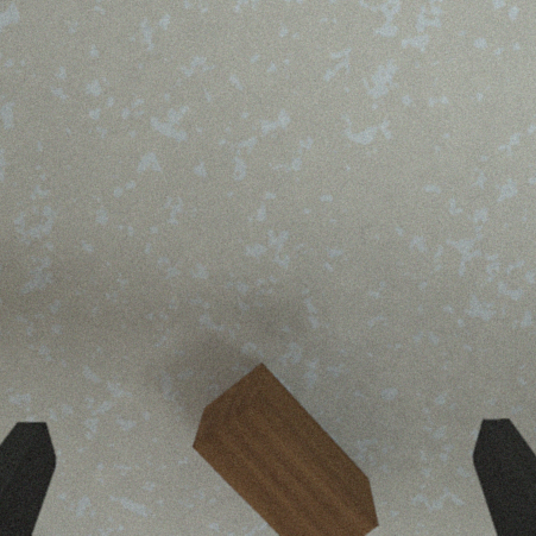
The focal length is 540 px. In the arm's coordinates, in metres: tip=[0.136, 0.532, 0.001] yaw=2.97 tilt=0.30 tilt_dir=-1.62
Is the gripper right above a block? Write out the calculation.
Block: at (284, 461)
Where the gripper would land: (275, 343)
Offset right in the image ≈ 0.004 m
Offset up in the image ≈ -0.027 m
Image right, in the arm's axes = (cos(yaw), sin(yaw)) = (cos(2.97), sin(2.97)) = (-0.985, 0.171)
Image up, in the arm's axes = (-sin(yaw), cos(yaw)) = (-0.171, -0.985)
Move = offset right × image right + offset up × image up = 0.004 × (-0.985, 0.171) + (-0.027) × (-0.171, -0.985) = (0.001, 0.027) m
Goal = tip + move = (0.136, 0.532) + (0.001, 0.027) = (0.137, 0.559) m
Length of the move = √(0.001² + 0.027²) = 0.027 m
Lined up (within 0.02 m)? 0.027 ≥ 0.02, so no
